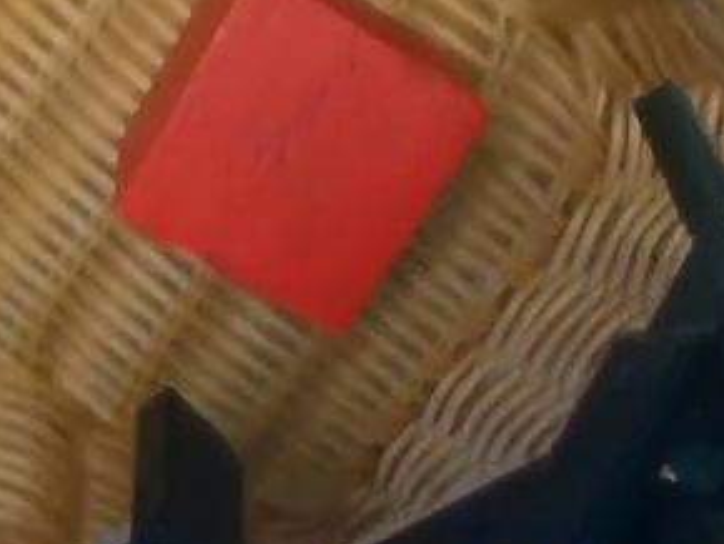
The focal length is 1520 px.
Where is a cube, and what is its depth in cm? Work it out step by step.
Pixel: (296, 131)
Edge pixels: (164, 63), (426, 216)
Size in the image = sqrt((426 - 164)^2 + (216 - 63)^2) = 303 px
Actual size ≈ 6.0 cm
Distance from the camera = focal length * actual size / size in the image = 1520 * 6.0 / 303 = 30.1 cm
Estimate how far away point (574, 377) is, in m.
0.338
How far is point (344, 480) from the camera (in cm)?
36.9
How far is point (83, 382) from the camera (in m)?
0.353
